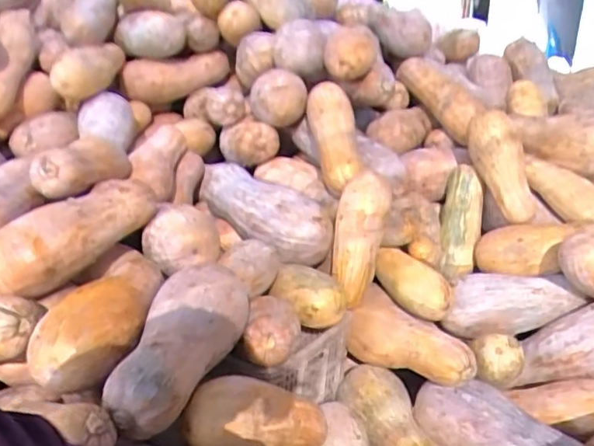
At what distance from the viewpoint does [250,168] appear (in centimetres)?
167.0

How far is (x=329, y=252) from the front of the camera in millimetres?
1379

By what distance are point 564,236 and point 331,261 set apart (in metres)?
0.641

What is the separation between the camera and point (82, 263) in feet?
3.566

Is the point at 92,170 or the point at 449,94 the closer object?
the point at 92,170

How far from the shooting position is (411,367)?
125.0 cm

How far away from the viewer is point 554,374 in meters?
1.385

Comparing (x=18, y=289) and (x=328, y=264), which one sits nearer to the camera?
(x=18, y=289)

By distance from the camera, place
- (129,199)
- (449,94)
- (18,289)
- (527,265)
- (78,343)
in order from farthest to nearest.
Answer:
(449,94) > (527,265) > (129,199) > (18,289) > (78,343)

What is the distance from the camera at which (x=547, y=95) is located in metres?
2.086

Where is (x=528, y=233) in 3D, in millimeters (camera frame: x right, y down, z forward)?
(648, 29, 1560)

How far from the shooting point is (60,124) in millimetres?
1601

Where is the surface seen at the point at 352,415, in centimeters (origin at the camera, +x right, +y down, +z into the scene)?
(11.7, 40.8, 119.8)

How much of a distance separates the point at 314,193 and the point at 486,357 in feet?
1.966

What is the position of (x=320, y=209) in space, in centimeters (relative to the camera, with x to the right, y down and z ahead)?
(5.9, -3.4, 141.3)

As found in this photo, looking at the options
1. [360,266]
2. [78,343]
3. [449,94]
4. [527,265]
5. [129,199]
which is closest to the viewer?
[78,343]

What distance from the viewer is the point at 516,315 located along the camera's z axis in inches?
56.84

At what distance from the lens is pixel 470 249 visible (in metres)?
1.599

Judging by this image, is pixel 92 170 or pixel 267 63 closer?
pixel 92 170

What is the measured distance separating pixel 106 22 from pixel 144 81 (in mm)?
202

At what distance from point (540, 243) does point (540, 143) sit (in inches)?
15.30

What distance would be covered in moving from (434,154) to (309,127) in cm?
46.3

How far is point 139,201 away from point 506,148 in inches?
39.31
